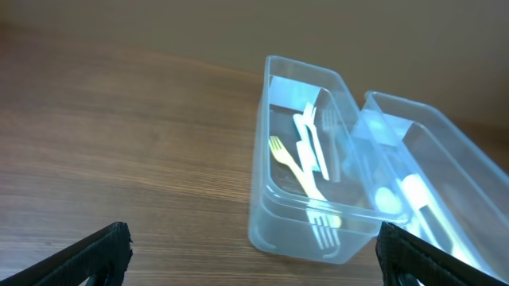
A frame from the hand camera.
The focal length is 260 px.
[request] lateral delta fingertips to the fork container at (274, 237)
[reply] right: 0.8 inches
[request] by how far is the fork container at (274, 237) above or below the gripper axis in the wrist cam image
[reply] down: 4.6 inches
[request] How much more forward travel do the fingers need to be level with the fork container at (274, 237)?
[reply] 4.3 inches
